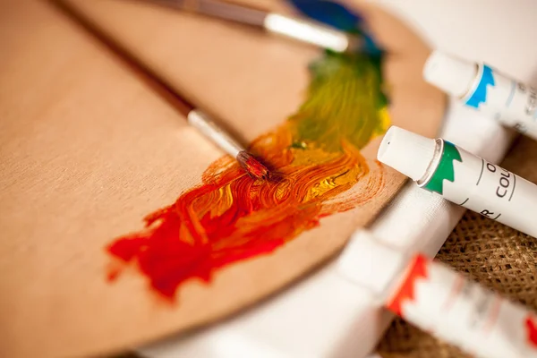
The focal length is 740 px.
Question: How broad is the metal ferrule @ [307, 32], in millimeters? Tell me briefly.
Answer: Width-wise, the metal ferrule @ [307, 32] comes in at 8mm.

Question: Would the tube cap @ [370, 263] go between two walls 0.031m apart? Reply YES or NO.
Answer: YES

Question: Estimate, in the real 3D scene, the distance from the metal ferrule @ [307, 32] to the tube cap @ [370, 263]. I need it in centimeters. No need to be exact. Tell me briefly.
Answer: The metal ferrule @ [307, 32] and the tube cap @ [370, 263] are 11cm apart.

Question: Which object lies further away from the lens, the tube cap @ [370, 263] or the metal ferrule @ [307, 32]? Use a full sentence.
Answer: In terms of distance to the camera, between the tube cap @ [370, 263] and the metal ferrule @ [307, 32] the larger belongs to the metal ferrule.

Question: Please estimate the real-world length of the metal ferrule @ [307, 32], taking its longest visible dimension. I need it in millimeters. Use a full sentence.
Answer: The object referred to as the metal ferrule @ [307, 32] is roughly 33mm long.

